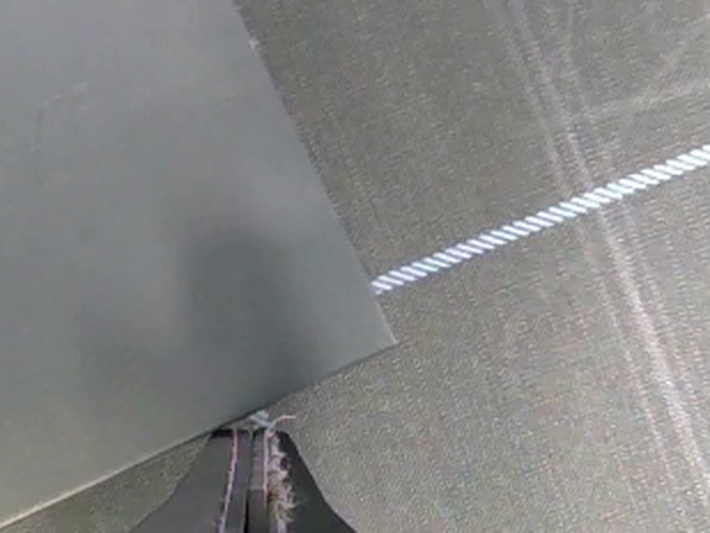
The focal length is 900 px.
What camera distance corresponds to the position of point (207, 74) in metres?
0.139

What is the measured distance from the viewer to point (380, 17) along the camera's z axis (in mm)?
158

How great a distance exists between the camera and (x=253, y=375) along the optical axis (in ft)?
0.465

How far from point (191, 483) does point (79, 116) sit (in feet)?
0.199

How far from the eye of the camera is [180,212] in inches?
5.50

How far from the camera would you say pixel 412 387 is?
0.159 meters

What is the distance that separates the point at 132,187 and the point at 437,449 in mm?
70

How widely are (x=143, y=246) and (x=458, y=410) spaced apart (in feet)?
0.203

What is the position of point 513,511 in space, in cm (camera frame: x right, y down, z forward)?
(2.8, 4.3, 16.0)

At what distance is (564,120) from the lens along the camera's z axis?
0.519 feet

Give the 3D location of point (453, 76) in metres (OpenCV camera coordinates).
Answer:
(0.016, -0.032, 0.158)

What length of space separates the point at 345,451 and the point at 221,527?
63mm

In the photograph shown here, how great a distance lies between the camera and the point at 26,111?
0.138 metres

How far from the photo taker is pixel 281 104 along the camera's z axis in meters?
0.141

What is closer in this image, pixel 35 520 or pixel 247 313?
pixel 247 313

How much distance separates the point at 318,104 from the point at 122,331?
0.171 ft

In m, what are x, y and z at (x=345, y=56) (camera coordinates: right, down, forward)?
(-0.002, -0.036, 0.158)

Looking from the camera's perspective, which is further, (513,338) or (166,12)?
(513,338)

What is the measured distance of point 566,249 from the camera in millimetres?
159
